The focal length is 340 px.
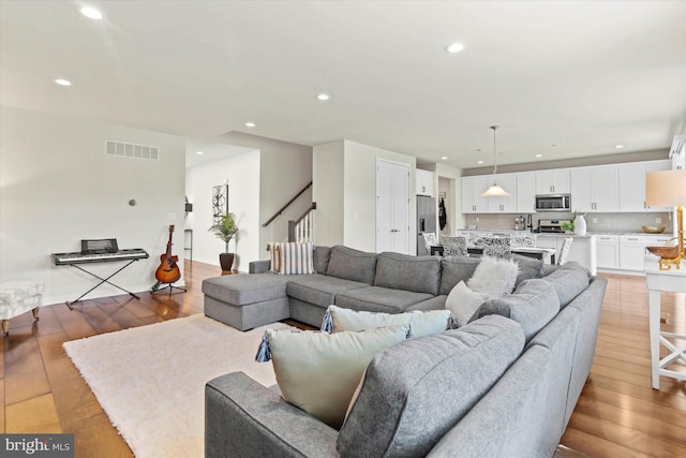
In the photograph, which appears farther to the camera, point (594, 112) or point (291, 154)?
point (291, 154)

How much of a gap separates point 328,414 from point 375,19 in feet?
7.93

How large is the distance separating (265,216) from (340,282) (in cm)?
380

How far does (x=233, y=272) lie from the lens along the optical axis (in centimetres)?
713

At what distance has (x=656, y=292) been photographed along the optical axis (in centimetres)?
232

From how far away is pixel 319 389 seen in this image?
1029 millimetres

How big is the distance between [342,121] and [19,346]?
4240mm

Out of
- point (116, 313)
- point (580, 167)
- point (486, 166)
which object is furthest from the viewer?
point (486, 166)

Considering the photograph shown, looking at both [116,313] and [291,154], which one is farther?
[291,154]

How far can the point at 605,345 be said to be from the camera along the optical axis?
3.10m

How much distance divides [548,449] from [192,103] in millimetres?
4428

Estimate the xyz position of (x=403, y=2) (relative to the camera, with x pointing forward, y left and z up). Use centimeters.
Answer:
(216, -39, 145)

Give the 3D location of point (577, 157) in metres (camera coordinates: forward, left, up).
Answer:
(7.56, -5.24, 1.61)

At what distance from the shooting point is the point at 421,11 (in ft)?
7.35

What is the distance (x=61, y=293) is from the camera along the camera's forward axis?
4.51 meters

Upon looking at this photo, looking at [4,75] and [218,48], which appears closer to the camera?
[218,48]

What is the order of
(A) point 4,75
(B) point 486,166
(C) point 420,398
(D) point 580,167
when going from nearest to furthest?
(C) point 420,398 < (A) point 4,75 < (D) point 580,167 < (B) point 486,166

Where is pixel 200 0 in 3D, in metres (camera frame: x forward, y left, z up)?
(2.13, 0.89, 1.44)

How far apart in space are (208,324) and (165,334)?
421 mm

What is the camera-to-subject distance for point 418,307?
2.83 metres

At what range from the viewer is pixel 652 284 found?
2.31 meters

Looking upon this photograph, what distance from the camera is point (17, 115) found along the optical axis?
13.8 ft

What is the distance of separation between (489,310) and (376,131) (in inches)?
172
